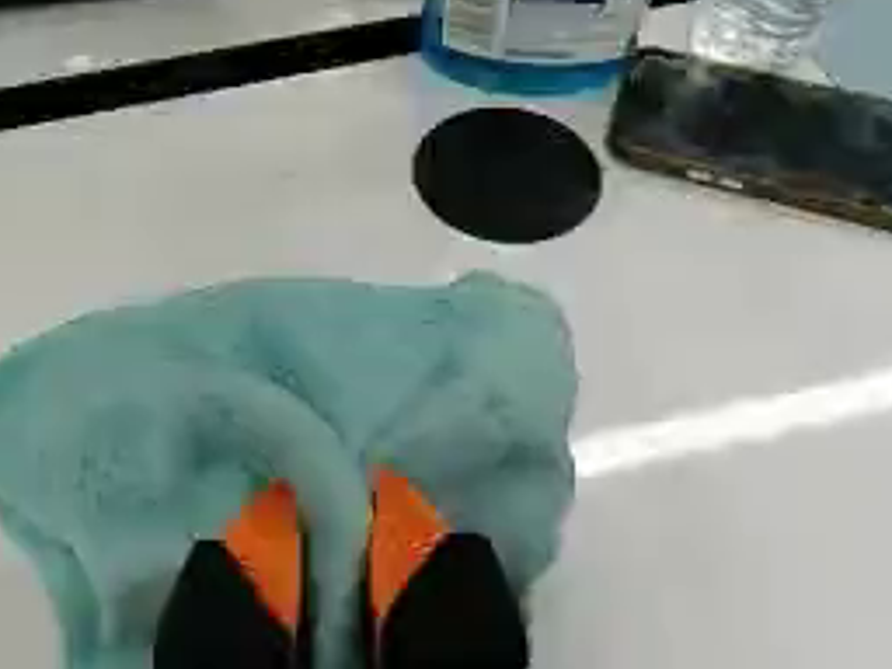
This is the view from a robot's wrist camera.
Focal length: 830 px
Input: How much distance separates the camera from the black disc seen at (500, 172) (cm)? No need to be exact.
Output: 40 centimetres
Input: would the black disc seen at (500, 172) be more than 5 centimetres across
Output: Yes
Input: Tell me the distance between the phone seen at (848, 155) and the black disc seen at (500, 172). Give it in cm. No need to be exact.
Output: 17 centimetres
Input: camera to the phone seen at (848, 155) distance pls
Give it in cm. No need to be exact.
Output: 40 centimetres
